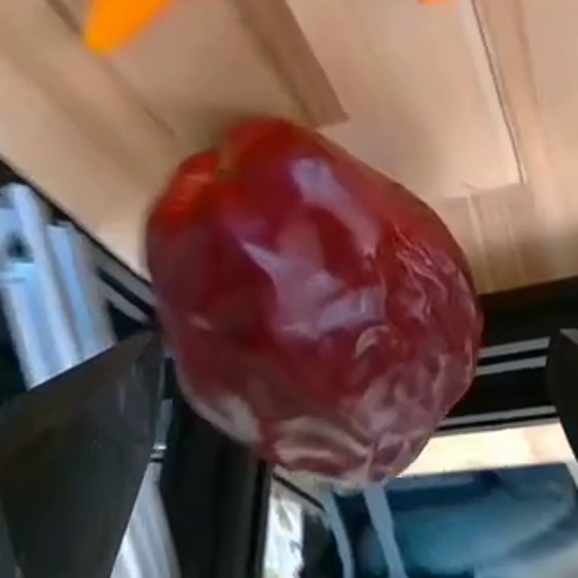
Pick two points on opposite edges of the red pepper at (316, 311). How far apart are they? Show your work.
Real size ≈ 7.8 cm
Opposite edges: (155, 207), (455, 401)
Size in the image = √((455 - 155)² + (401 - 207)²) = 357 px
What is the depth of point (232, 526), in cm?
19.4
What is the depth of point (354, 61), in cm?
14.0
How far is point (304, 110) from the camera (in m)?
0.15
